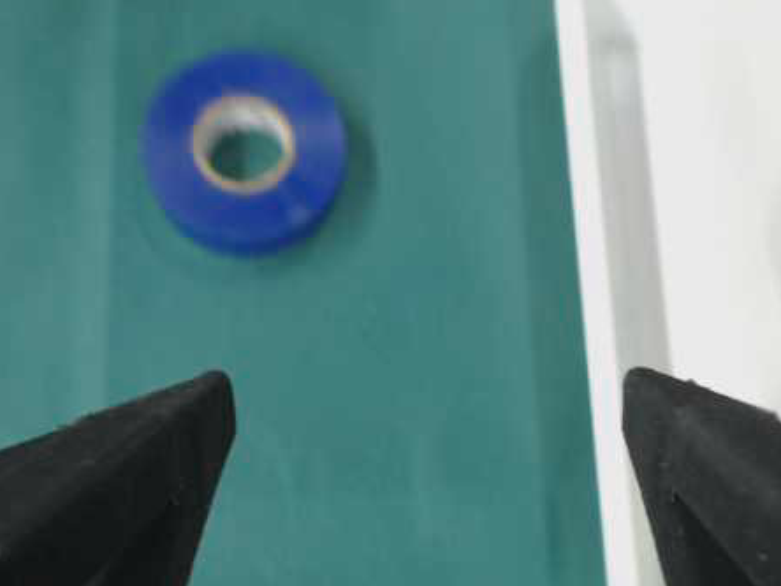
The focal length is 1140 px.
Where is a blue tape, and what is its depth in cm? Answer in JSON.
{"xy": [238, 217], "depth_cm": 41.3}
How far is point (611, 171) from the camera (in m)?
0.448
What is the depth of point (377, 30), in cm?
45.4
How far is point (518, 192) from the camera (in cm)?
44.4
